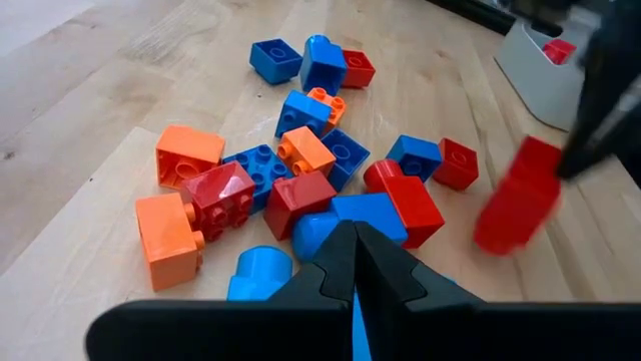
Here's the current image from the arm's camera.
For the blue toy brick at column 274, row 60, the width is 3.9cm.
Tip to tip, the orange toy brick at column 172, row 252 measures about 4.2cm.
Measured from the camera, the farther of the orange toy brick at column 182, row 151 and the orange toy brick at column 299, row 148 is the orange toy brick at column 299, row 148.
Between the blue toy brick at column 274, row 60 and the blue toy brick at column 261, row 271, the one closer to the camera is the blue toy brick at column 261, row 271.
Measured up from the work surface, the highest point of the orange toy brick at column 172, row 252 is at 3.0cm.
